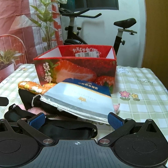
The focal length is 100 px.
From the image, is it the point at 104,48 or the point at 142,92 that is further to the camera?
the point at 104,48

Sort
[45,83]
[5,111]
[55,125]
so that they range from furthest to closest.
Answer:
[45,83] → [5,111] → [55,125]

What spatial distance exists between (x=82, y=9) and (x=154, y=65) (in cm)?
129.9

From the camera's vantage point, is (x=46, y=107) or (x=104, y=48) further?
(x=104, y=48)

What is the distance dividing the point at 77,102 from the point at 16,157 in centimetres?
19.0

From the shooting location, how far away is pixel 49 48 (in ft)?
3.031

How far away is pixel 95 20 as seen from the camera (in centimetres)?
112.3

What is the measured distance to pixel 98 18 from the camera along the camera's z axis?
1096 millimetres

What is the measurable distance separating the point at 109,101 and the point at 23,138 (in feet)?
0.752

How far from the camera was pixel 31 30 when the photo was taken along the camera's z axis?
0.669 meters

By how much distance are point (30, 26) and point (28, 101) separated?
2.478 feet

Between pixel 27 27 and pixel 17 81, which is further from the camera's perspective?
pixel 27 27

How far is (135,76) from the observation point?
0.445 m

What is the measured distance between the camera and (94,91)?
0.266 meters

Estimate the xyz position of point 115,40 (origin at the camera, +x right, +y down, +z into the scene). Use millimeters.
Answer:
(342, -466, 912)

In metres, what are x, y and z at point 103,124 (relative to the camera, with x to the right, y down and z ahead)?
(0.052, 0.106, 0.234)

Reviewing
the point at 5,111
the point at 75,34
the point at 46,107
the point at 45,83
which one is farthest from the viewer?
the point at 75,34

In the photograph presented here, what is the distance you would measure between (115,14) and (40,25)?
92.7 centimetres

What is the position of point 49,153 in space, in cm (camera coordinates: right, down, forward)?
(-1.9, 3.9, 4.2)

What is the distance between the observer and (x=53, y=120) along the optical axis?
0.704 feet

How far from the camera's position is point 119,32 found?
33.40 inches

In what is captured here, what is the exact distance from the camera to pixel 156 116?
0.231 meters

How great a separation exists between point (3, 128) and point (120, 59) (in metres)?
1.395
